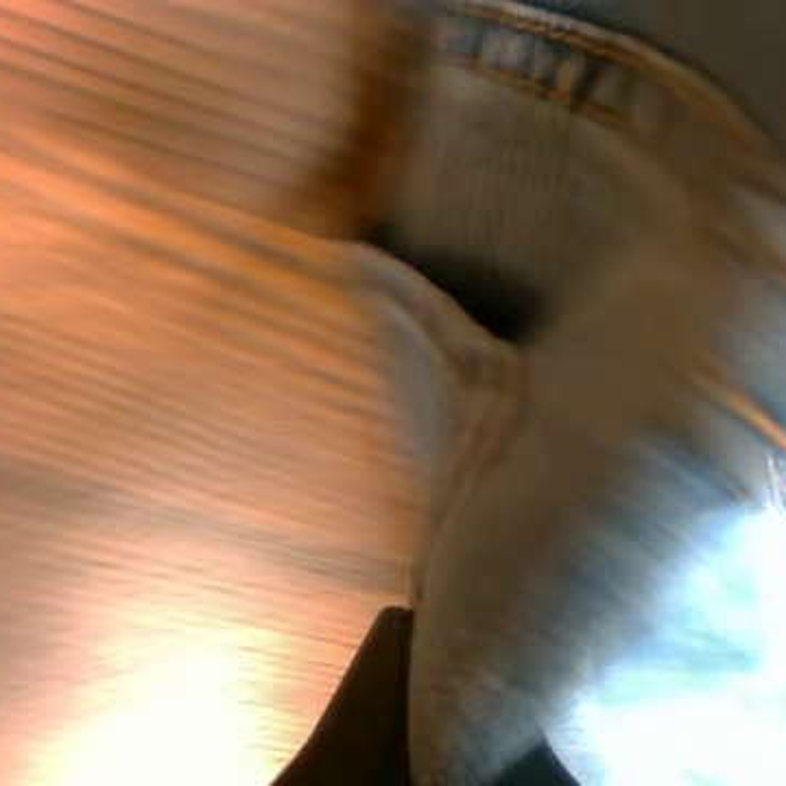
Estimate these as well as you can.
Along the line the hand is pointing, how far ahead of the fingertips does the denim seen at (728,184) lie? 12.9 cm
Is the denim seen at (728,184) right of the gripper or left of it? right
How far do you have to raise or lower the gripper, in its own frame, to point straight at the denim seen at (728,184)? up by 3.9 cm
